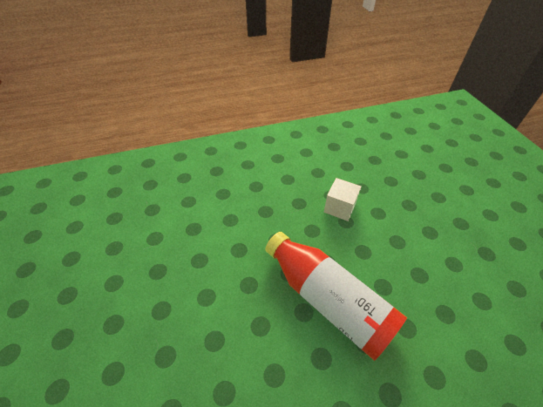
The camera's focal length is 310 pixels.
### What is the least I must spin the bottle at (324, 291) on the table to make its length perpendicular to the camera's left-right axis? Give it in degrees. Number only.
45

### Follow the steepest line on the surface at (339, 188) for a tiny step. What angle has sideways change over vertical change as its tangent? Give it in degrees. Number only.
90

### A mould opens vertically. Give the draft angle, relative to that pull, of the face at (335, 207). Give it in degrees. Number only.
0

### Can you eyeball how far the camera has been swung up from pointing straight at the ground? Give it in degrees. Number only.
40

